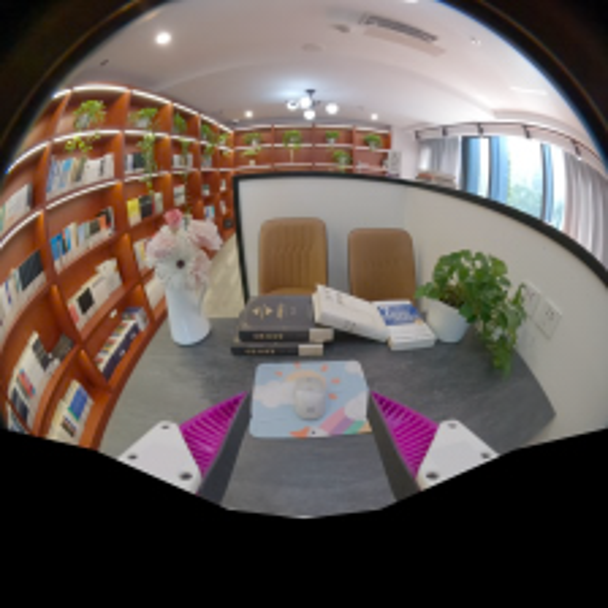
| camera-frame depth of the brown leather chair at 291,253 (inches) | 55.7 |
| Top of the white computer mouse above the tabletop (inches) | 1.4 |
